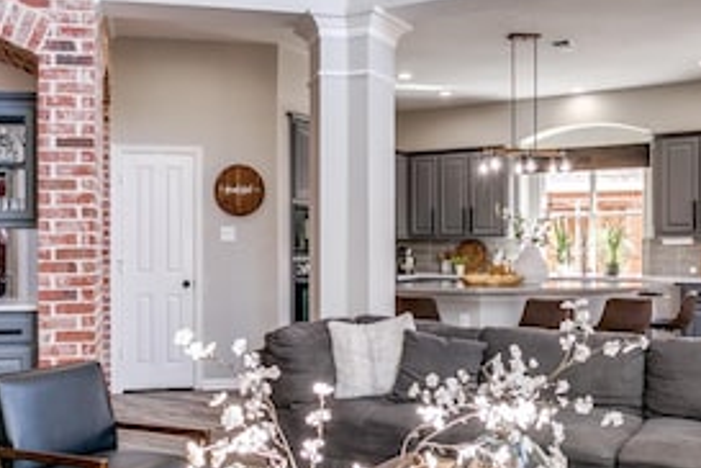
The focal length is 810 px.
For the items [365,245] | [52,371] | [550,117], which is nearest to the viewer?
[52,371]

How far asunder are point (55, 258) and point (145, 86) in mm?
2673

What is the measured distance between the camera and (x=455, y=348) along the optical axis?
414 centimetres

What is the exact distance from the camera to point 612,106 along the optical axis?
29.3ft

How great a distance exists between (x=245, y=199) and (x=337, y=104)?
1930 mm

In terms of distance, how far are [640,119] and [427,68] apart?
8.36ft

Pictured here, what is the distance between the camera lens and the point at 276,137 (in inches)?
278

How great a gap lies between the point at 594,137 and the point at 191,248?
15.6 ft

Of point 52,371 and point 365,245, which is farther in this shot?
point 365,245

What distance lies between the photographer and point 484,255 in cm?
956

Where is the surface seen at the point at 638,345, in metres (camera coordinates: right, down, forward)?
(1.39, 0.55, 3.97)

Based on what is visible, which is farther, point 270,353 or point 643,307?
point 643,307

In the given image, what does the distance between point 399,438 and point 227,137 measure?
3.90 meters

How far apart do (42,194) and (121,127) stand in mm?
2311

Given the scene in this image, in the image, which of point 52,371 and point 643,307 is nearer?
point 52,371

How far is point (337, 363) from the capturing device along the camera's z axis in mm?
4204

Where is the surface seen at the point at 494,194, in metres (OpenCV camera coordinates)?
(1.65, -0.45, 9.44)

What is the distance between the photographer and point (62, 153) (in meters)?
4.64

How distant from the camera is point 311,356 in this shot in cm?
418

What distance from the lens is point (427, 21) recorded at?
6.27m

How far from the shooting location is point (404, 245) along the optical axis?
33.5 ft

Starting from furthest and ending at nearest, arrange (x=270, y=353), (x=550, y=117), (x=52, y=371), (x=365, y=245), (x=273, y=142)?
(x=550, y=117), (x=273, y=142), (x=365, y=245), (x=270, y=353), (x=52, y=371)

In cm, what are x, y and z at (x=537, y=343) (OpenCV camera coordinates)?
(94, 55, 409)
